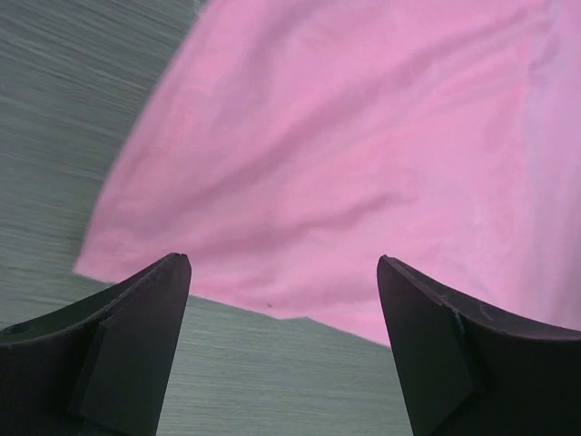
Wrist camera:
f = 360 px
Q1. how about the spot at [383, 351], is it farther than 20 cm from the camera
Return JSON.
A1. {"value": true}

Q2. depth of the spot at [372, 412]
(Unit: cm) Return JSON.
A2. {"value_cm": 31.4}

Q3. distance camera the spot at [10, 249]
(Unit: cm) Return JSON.
A3. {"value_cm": 21.5}

Q4. What's the additional depth of the spot at [285, 163] compared with the spot at [525, 390]? (Unit: cm) Return JSON.
A4. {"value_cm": 21.2}

Q5. what is distance of the spot at [489, 325] to the camera
(Unit: cm) Return JSON.
A5. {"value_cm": 7.4}

Q6. Calculate the distance from the spot at [489, 325] to the spot at [10, 249]. (Unit: cm) Return JSON.
A6. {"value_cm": 25.5}

Q7. dist the spot at [383, 351] to the spot at [113, 417]? (Unit: cm) Return JSON.
A7. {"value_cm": 27.0}

